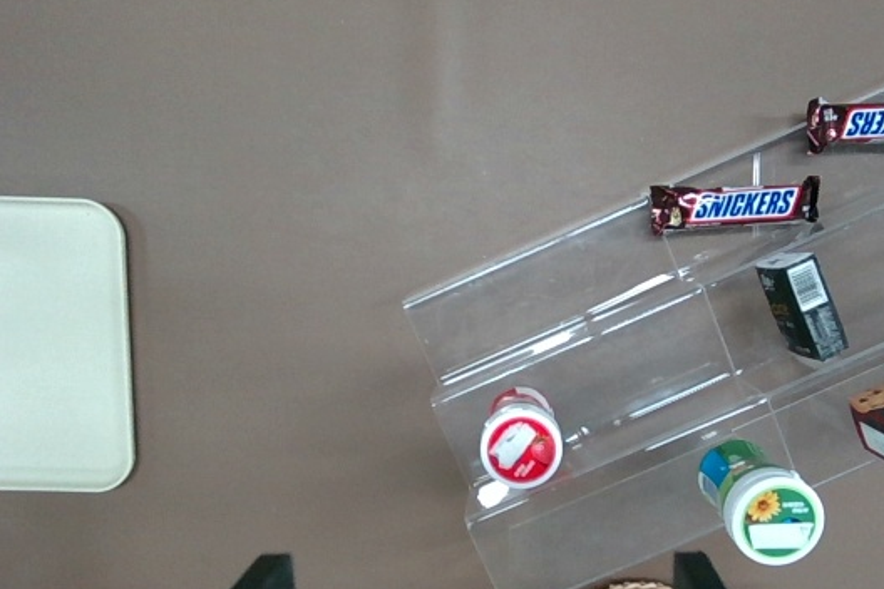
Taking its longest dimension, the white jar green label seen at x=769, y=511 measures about 7.8 cm.
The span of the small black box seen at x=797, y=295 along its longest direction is 8.2 cm.
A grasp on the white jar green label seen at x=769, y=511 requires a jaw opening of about 4.6 cm.
